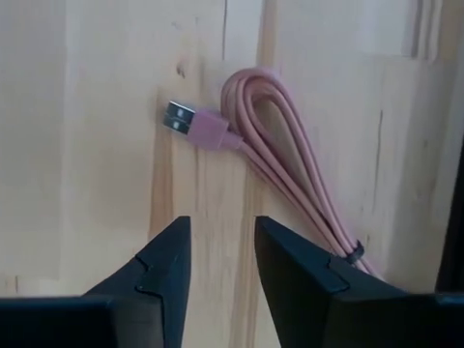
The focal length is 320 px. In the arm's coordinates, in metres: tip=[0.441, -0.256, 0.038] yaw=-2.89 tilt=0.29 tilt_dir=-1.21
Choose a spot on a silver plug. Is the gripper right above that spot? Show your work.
Silver plug: pixel (183, 118)
Where the gripper would land: (222, 209)
Gap right in the image ≈ -0.017 m
Gap up in the image ≈ 0.041 m
Image right, in the arm's axes = (cos(yaw), sin(yaw)) = (cos(-2.89), sin(-2.89)) = (-0.969, -0.249)
Image up, in the arm's axes = (-sin(yaw), cos(yaw)) = (0.249, -0.969)
Move = gap right × image right + gap up × image up = -0.017 × (-0.969, -0.249) + 0.041 × (0.249, -0.969) = (0.027, -0.035) m
New position = tip + move = (0.441, -0.256) + (0.027, -0.035) = (0.468, -0.291) m
Length of the move = √(0.027² + (-0.035)²) = 0.044 m
Lined up (within 0.02 m)? 0.044 ≥ 0.02, so no
